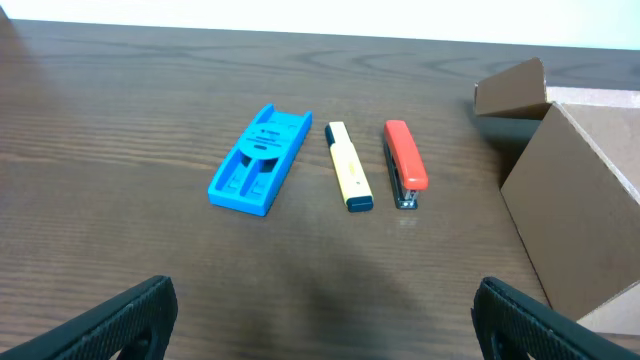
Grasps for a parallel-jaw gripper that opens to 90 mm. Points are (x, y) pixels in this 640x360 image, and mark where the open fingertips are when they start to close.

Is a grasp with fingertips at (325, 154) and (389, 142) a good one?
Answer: No

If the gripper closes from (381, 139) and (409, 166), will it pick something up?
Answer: No

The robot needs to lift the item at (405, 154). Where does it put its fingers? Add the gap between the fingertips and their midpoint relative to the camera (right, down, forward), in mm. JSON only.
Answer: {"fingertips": [[365, 177], [432, 165]], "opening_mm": 71, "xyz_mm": [75, -9, 314]}

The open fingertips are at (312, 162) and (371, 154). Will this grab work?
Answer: Yes

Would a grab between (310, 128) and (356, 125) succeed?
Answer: No

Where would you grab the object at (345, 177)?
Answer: [[323, 169], [367, 165]]

